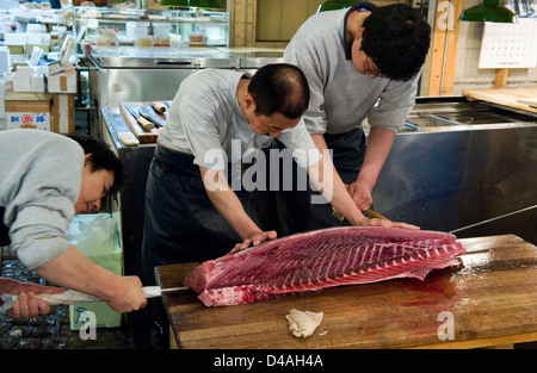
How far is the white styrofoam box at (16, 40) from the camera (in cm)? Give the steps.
Edges: (4, 39), (26, 39)
Actual size across the line of sight ≈ 36.0 cm
Size in pixels = 26 − 4 = 22 px
Focal length ≈ 550 px
Distance = focal length × actual size / size in pixels = 550 × 36.0 / 22 = 900.0 cm
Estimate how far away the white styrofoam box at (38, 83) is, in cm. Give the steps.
Edges: (37, 75), (37, 92)
Actual size across the line of sight ≈ 21.2 cm
Size in pixels = 92 − 75 = 17 px
Distance = focal length × actual size / size in pixels = 550 × 21.2 / 17 = 685.9 cm
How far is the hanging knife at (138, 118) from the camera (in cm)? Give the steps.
Edges: (125, 104), (152, 131)
Actual size across the line of sight ≈ 25.4 cm
Size in pixels = √((152 − 125)² + (131 − 104)²) = 38 px
Distance = focal length × actual size / size in pixels = 550 × 25.4 / 38 = 367.6 cm
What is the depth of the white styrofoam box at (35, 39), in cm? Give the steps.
Edges: (26, 39), (42, 39)
Actual size across the line of sight ≈ 26.4 cm
Size in pixels = 42 − 26 = 16 px
Distance = focal length × actual size / size in pixels = 550 × 26.4 / 16 = 907.5 cm
